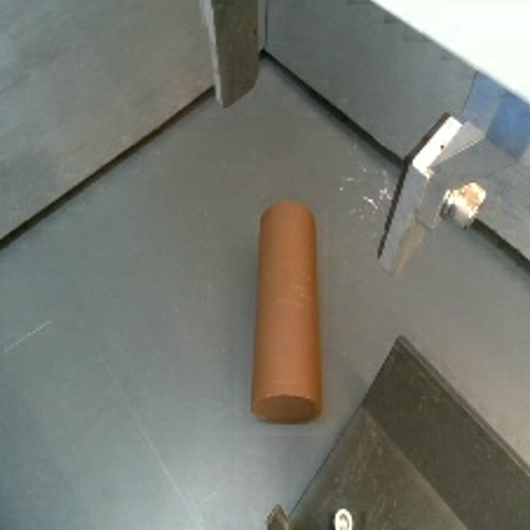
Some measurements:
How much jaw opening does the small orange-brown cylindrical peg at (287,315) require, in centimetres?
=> It measures about 3.7 cm.
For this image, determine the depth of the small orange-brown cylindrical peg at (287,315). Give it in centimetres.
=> About 21.2 cm from the camera.
